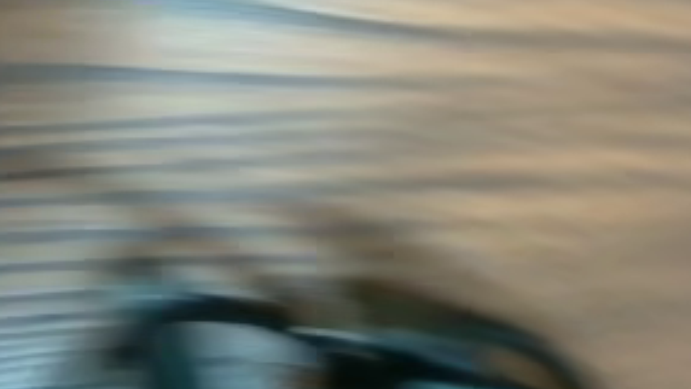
Could you check which is nearer to the camera, the surface at 312,375 or the surface at 100,119? Answer in a sentence.
=> Of the surface at 312,375 and the surface at 100,119, the camera is closer to the surface at 100,119.
I need to know if the surface at 35,1 is closer than 8.9 cm to the camera.
=> no
The surface at 600,237: more than 10 cm from the lens or not?
=> yes
Is the gap between the camera and the surface at 556,143 smaller than 8 cm?
=> no
depth check: the surface at 397,351 vs the surface at 122,88, which is farther
Answer in a sentence.
=> Of the two, the surface at 397,351 and the surface at 122,88, the farther is the surface at 397,351.
